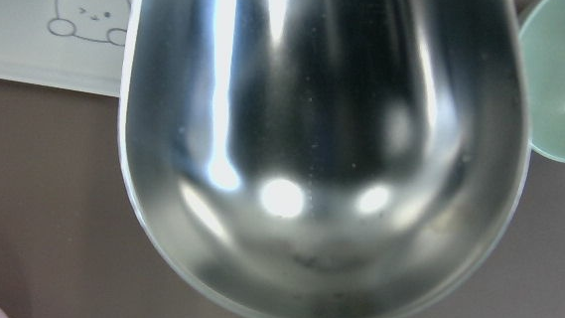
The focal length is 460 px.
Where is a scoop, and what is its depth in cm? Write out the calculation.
Pixel: (325, 137)
Edge pixels: (129, 194), (518, 194)
Size in pixels = 518 - 129 = 389 px
Physical size: about 11.8 cm
Depth = focal length * physical size / size in pixels = 460 * 11.8 / 389 = 14.0 cm
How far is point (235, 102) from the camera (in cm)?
14.3
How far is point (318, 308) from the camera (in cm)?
12.7
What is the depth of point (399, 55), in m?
0.14
